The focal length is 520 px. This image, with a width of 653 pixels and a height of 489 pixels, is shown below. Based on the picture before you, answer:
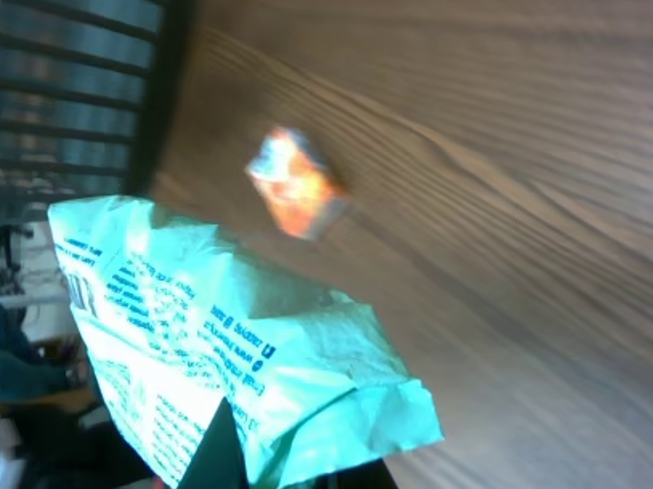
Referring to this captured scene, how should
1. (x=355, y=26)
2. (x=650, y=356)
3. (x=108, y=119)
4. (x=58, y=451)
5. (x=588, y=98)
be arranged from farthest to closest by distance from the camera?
(x=108, y=119) → (x=58, y=451) → (x=355, y=26) → (x=588, y=98) → (x=650, y=356)

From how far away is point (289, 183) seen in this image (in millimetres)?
388

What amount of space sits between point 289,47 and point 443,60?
0.503 feet

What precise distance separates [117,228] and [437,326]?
251 millimetres

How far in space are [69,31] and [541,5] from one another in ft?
1.27

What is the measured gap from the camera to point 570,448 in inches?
10.82

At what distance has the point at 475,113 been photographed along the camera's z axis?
1.030 feet

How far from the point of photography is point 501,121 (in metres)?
0.30

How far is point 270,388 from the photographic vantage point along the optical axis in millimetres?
76

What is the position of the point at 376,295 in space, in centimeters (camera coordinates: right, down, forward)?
(3.4, 3.5, 36.3)

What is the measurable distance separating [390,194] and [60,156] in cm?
34.2

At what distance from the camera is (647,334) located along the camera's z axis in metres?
0.25

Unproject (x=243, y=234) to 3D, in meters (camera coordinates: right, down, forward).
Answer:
(-0.076, -0.009, 0.469)

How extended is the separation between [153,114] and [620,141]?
45.0cm

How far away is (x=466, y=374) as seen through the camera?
1.037ft

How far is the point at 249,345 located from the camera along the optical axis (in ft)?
0.27

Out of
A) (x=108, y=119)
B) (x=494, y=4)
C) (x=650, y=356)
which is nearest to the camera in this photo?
(x=650, y=356)

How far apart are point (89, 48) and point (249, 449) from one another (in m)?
0.49

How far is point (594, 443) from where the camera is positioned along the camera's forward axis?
26.7cm

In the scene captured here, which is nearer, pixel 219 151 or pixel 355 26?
pixel 355 26

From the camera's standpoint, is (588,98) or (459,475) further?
(459,475)

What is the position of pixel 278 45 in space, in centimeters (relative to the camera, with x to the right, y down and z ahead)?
(-4.1, -17.0, 44.0)
